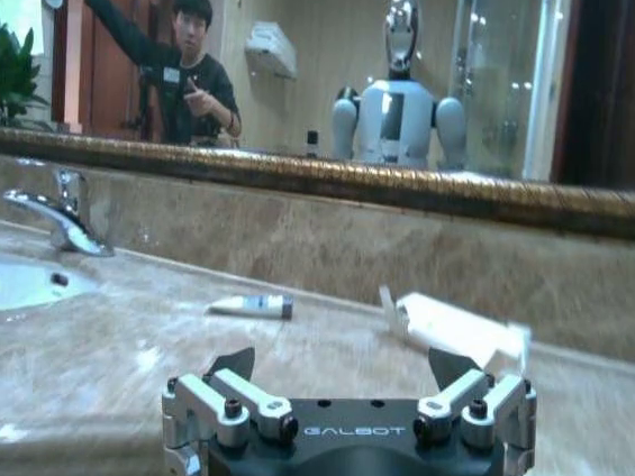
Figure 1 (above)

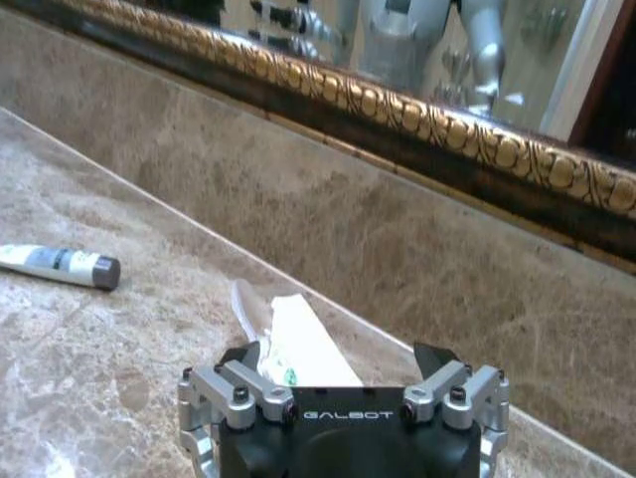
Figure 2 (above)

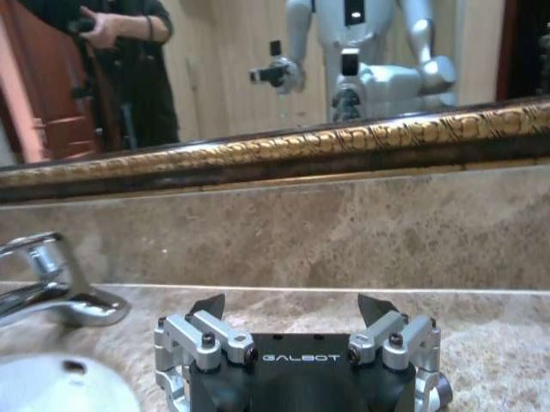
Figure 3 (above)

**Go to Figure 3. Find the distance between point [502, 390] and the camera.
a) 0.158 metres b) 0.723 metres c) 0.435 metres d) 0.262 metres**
d

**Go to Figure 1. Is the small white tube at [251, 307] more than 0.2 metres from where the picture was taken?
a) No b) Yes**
b

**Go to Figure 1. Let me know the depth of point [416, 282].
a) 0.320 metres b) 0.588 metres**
b

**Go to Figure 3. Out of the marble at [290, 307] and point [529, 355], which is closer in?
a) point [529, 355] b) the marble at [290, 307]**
a

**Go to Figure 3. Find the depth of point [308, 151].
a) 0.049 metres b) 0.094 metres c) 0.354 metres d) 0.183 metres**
c

